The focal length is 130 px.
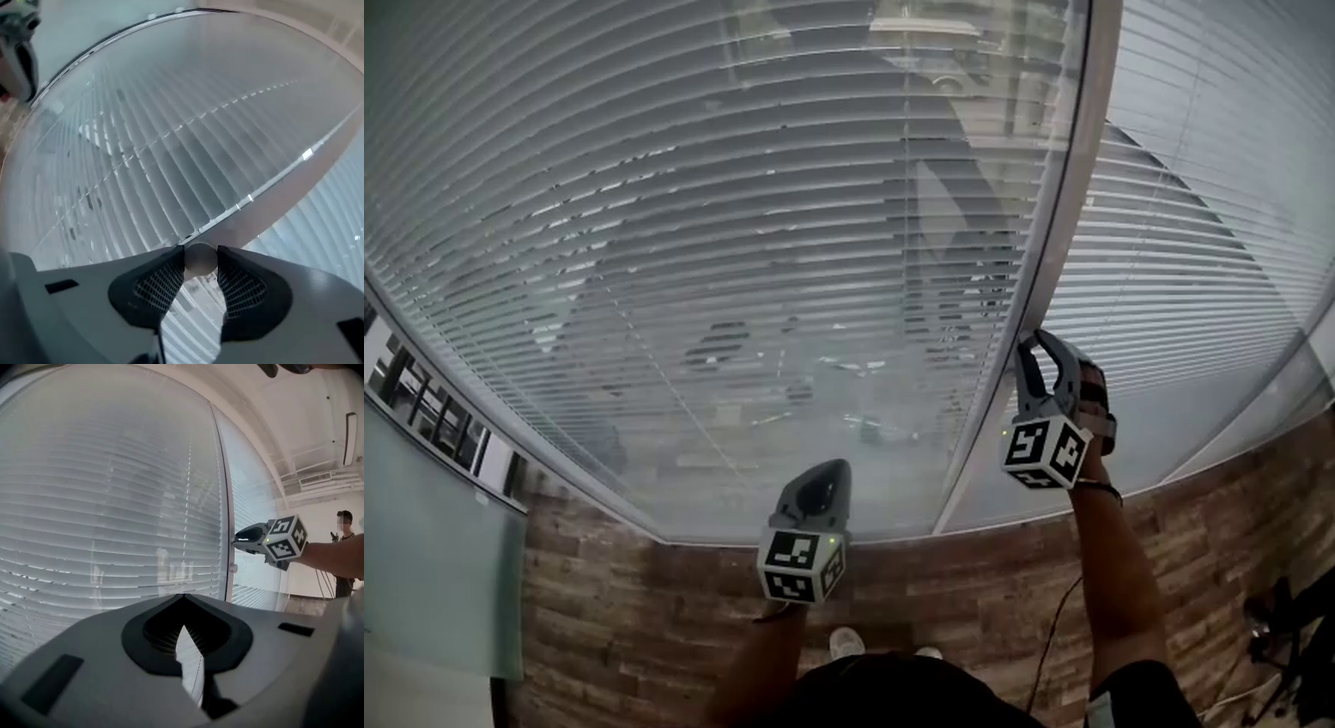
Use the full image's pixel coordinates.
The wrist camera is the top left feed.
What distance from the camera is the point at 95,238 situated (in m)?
0.153

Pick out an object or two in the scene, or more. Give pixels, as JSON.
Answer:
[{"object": "clear blind wand", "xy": [199, 261]}]

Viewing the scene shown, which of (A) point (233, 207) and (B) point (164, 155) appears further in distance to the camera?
(B) point (164, 155)

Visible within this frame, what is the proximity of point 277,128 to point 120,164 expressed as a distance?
23.9 centimetres

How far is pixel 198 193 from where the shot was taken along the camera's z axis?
14.2cm

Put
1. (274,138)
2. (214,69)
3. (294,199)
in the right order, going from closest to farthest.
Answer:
(294,199), (274,138), (214,69)

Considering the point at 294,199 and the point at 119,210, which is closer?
the point at 294,199

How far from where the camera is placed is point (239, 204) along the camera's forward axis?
125 millimetres

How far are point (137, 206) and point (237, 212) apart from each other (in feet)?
0.385

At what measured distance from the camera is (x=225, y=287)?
0.273 feet

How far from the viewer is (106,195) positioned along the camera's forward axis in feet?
0.569

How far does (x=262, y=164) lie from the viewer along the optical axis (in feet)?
0.437

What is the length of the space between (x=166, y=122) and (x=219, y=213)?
0.152 m

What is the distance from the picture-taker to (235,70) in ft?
0.654

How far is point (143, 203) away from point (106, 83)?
374 mm

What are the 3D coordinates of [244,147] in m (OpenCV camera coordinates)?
(0.078, -0.044, 0.145)

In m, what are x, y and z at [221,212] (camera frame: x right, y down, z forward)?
(0.042, 0.033, 0.127)

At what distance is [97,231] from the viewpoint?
6.19 inches
